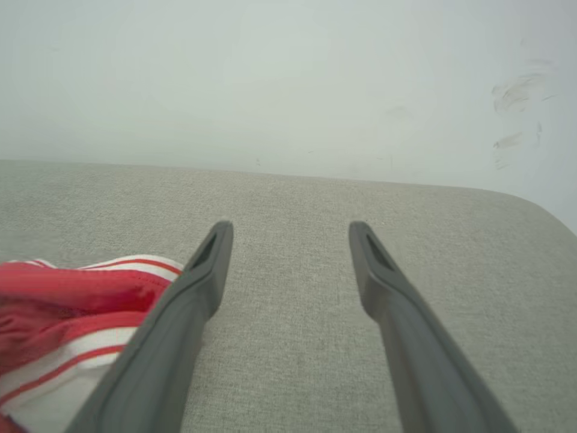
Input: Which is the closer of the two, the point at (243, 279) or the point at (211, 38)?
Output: the point at (243, 279)
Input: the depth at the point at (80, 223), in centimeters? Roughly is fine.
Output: 32 centimetres
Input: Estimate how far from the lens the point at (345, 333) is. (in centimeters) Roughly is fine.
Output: 22 centimetres
